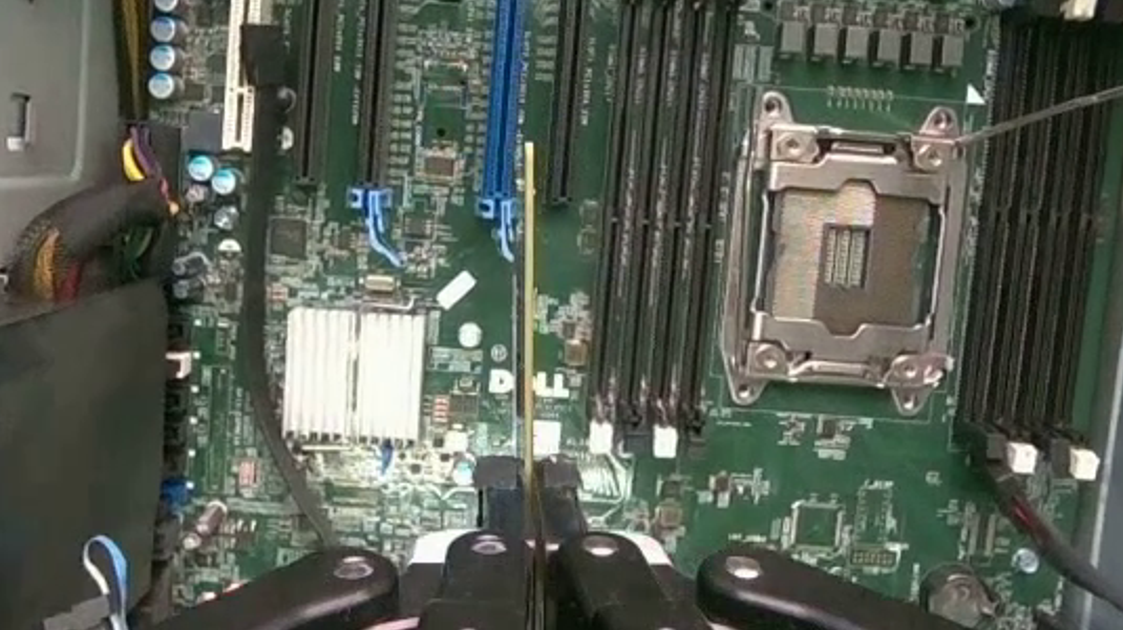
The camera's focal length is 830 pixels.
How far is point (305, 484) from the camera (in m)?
0.27
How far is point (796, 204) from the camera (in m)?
0.27
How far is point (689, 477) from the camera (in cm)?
27.9
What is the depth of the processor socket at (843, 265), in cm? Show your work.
Actual span ≈ 8.2 cm
Endpoints: (834, 382), (854, 133)
Span in pixels = √((854 - 834)² + (382 - 133)²) = 250 px
Distance from the camera = focal length · actual span / span in pixels = 830 · 8.2 / 250 = 27.2 cm
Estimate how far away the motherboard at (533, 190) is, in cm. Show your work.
Actual span ≈ 30.8 cm
Endpoints: (181, 175), (1112, 215)
Span in pixels = √((1112 - 181)² + (215 - 175)²) = 932 px
Distance from the camera = focal length · actual span / span in pixels = 830 · 30.8 / 932 = 27.4 cm
